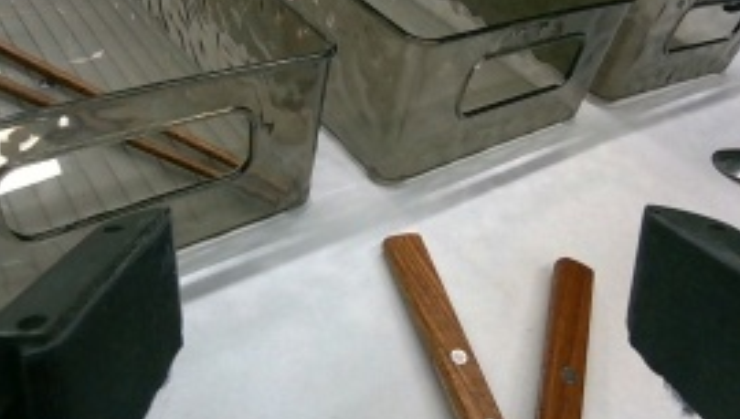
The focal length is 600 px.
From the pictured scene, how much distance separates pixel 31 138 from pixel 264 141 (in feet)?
0.259

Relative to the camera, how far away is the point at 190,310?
0.699 ft

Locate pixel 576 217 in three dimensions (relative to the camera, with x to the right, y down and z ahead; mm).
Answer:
(100, 4, 289)

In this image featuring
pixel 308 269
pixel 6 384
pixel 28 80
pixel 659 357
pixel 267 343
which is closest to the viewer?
pixel 6 384

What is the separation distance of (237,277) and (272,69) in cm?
8.1

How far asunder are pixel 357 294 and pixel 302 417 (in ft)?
0.181

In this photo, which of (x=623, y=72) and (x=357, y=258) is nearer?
(x=357, y=258)

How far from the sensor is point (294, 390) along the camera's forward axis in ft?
0.648

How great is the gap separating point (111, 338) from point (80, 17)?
1.076 ft

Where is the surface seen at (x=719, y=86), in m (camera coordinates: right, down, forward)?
(0.247, -0.087, 0.421)

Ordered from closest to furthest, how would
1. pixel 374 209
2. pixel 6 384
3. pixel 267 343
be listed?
pixel 6 384
pixel 267 343
pixel 374 209

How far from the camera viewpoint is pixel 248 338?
0.684 feet

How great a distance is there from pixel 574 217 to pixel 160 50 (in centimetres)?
24.0

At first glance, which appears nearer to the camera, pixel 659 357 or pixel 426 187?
pixel 659 357

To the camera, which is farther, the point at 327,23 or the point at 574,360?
the point at 327,23

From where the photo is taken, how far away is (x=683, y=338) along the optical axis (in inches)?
3.37

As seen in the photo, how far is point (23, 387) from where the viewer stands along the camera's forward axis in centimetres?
6.1

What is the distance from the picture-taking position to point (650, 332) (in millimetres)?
93

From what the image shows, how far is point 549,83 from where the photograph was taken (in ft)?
1.104

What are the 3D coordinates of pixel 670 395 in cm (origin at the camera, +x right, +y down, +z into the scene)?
(11.1, 6.9, 22.2)

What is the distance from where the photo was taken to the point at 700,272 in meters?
0.082

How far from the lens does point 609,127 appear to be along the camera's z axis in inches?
13.98

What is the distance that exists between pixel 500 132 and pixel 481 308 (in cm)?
10.9
